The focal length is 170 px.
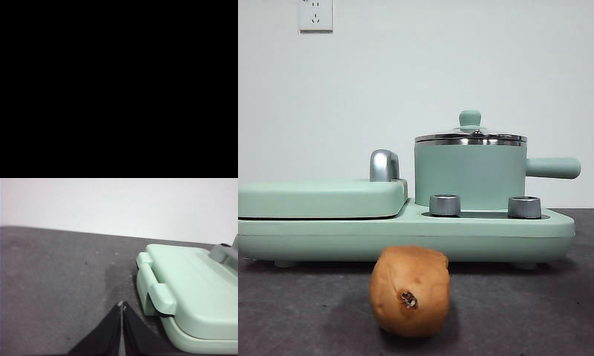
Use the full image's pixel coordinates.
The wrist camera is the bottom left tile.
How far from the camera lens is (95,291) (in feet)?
1.162

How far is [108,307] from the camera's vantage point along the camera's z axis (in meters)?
0.317

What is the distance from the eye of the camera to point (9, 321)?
259mm

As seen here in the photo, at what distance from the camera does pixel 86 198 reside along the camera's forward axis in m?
0.642

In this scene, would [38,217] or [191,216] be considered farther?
[191,216]

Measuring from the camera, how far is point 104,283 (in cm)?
38.4

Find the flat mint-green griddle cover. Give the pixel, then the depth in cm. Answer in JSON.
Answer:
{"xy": [185, 285], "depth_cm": 25.7}

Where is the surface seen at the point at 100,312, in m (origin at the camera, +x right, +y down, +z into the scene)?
(-0.039, 0.082, 0.303)

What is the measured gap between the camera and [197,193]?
2.204ft

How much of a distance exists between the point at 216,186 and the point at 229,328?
0.653 metres

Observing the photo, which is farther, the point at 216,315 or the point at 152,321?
the point at 152,321

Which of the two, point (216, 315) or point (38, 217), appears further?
point (38, 217)

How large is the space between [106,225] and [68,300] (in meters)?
0.449

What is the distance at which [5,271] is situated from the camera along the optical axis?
371 mm

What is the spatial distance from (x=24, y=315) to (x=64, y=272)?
0.477ft

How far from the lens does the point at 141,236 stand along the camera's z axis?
2.426ft

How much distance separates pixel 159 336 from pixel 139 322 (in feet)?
0.690

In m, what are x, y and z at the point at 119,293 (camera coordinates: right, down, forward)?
(-0.005, 0.056, 0.359)
